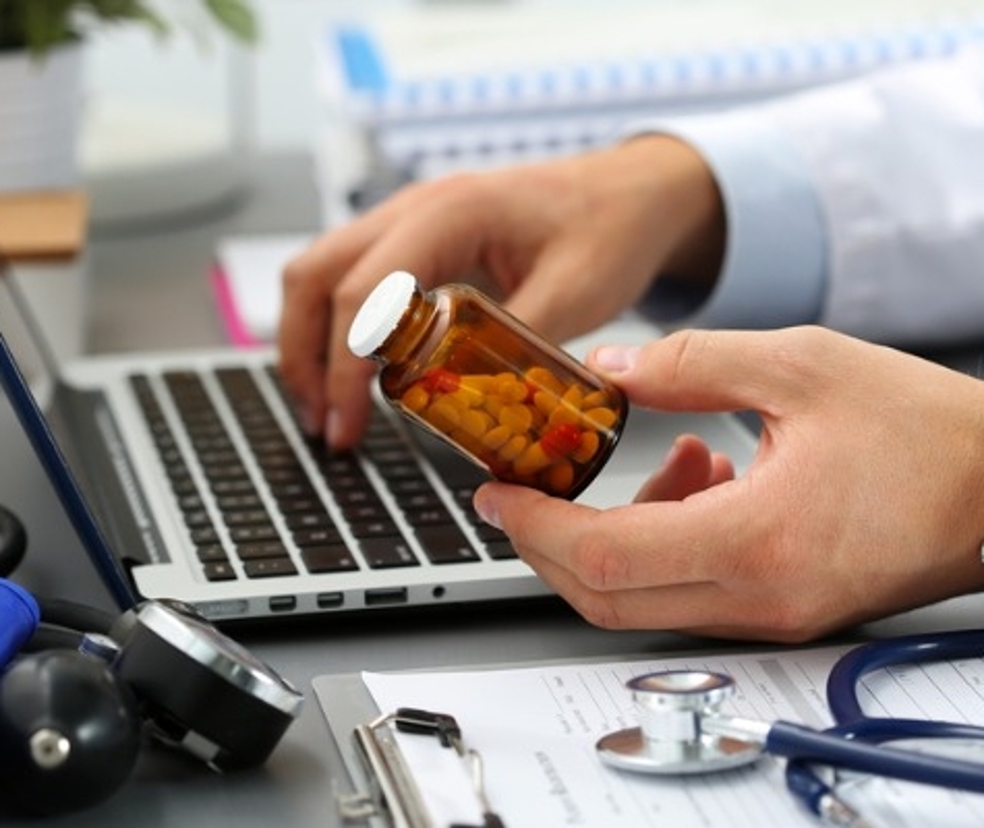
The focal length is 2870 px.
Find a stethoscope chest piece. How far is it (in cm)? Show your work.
Pixel: (678, 727)
Edges: (599, 740), (761, 744)
Span in pixels = sqrt((761 - 599)^2 + (744 - 740)^2) = 162 px
True span: about 4.3 cm
Distance from the camera = focal length * true span / span in pixels = 2870 * 4.3 / 162 = 76.2 cm
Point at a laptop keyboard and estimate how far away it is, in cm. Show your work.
Pixel: (293, 487)
Edges: (156, 441), (512, 549)
Span in pixels = sqrt((512 - 156)^2 + (549 - 441)^2) = 372 px
True span: about 12.8 cm
Distance from the camera = focal length * true span / span in pixels = 2870 * 12.8 / 372 = 98.8 cm
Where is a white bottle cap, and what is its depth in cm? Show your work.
Pixel: (382, 313)
Edges: (353, 352), (409, 274)
Span in pixels = sqrt((409 - 353)^2 + (352 - 274)^2) = 96 px
True span: about 2.8 cm
Distance from the camera = focal length * true span / span in pixels = 2870 * 2.8 / 96 = 83.7 cm
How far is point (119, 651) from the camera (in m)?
0.788
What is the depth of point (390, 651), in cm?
88.1
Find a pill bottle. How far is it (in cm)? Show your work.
Pixel: (489, 383)
Edges: (363, 305), (605, 460)
Span in pixels = sqrt((605 - 363)^2 + (460 - 305)^2) = 287 px
True span: about 8.6 cm
Distance from the camera = focal length * true span / span in pixels = 2870 * 8.6 / 287 = 86.0 cm
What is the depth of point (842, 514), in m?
0.836
